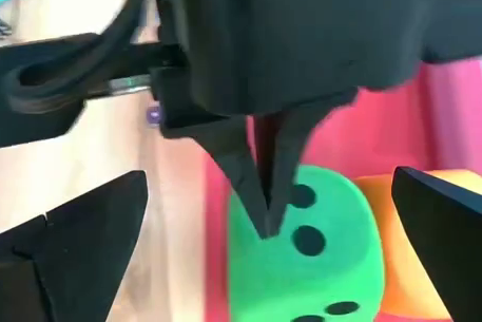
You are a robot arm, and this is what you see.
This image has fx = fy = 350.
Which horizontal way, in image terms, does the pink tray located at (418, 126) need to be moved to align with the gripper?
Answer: left
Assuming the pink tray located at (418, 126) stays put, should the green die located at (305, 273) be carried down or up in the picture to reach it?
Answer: up
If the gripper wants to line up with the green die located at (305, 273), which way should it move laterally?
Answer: right
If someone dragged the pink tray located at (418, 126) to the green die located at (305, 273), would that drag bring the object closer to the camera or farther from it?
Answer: closer
